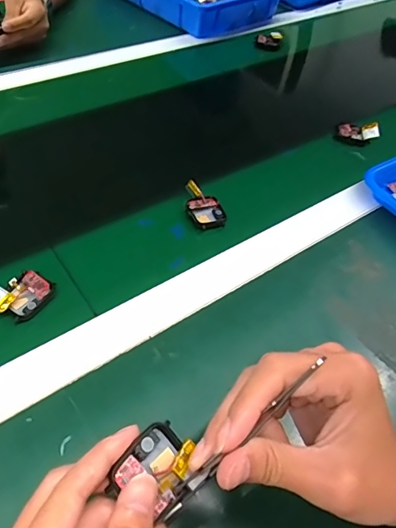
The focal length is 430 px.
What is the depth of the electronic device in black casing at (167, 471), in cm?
23.5
